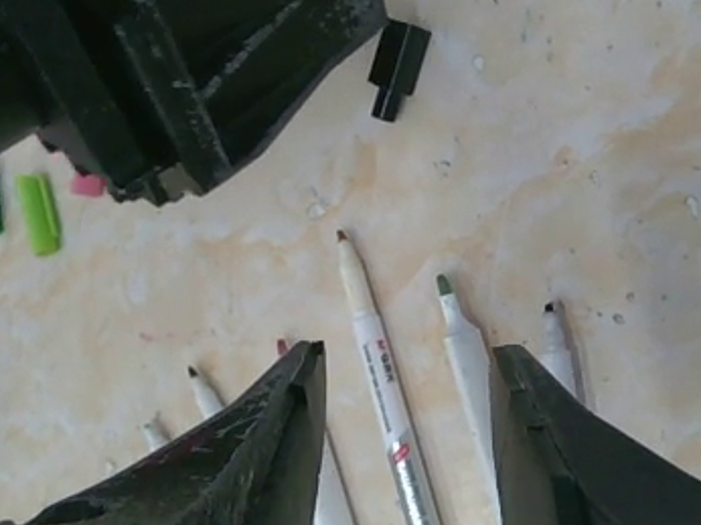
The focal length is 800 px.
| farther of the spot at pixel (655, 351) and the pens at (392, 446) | The pens at (392, 446) |
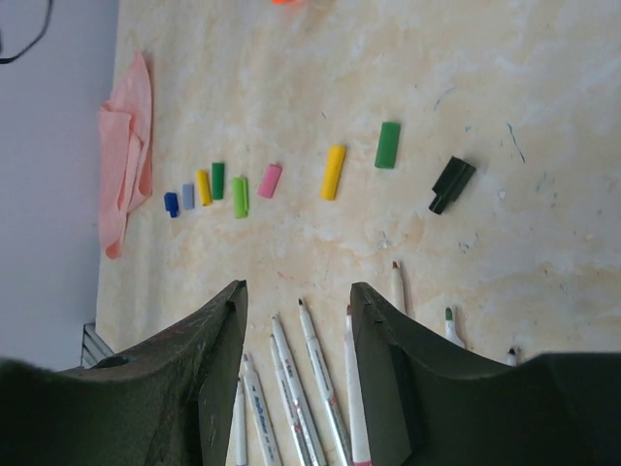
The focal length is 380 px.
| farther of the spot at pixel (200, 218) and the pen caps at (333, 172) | The spot at pixel (200, 218) |
